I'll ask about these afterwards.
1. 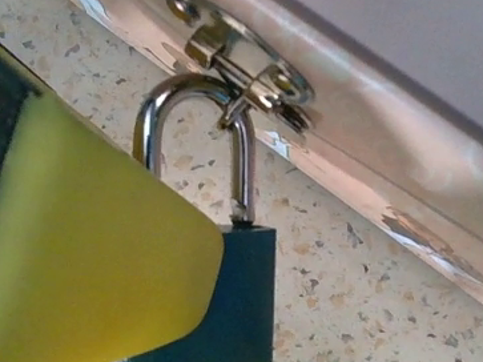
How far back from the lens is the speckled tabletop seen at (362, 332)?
Its depth is about 13.6 cm.
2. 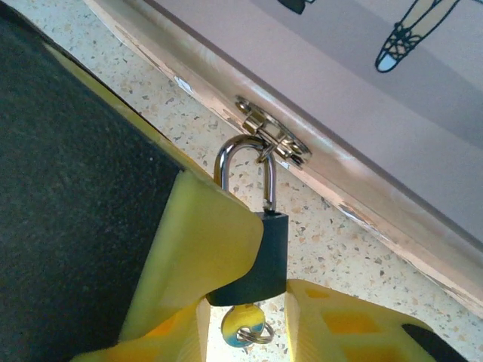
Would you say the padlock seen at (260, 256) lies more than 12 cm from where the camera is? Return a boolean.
false
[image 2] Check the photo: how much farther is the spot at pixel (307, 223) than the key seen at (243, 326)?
5.0 cm behind.
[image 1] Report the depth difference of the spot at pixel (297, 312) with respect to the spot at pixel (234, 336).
Something like 5.4 cm.
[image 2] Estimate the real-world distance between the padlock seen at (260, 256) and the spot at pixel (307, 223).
Just about 6.2 cm.
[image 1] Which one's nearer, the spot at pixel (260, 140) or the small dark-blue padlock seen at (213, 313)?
It's the small dark-blue padlock seen at (213, 313).
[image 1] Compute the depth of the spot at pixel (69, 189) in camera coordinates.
The spot at pixel (69, 189) sits about 4.6 cm away.
